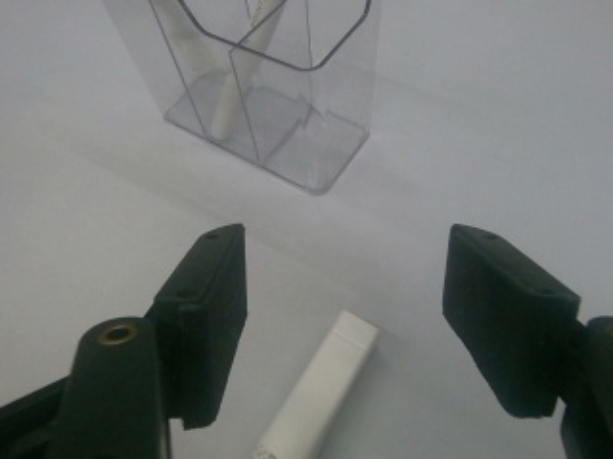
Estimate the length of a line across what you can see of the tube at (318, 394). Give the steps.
Real size ≈ 1.9 cm
Edge pixels: (298, 382), (340, 408)
Size in the image = √((340 − 298)² + (408 − 382)²) = 49 px
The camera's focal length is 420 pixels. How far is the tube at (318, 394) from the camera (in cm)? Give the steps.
Depth = focal length × real size ÷ size in the image = 420 × 1.9 ÷ 49 = 16.3 cm
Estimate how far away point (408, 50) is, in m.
0.29
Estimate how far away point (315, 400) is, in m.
0.16
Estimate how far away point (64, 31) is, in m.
0.33
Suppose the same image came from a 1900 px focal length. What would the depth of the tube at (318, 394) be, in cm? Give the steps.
Depth = focal length × real size ÷ size in the image = 1900 × 1.9 ÷ 49 = 73.7 cm
